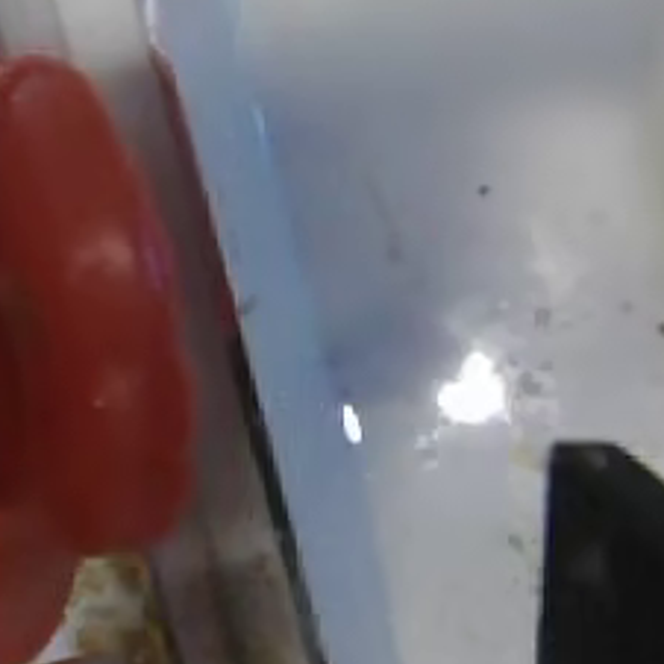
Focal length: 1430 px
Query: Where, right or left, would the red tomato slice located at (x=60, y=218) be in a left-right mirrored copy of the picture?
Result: right
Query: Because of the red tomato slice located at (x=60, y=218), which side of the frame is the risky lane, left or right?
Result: left
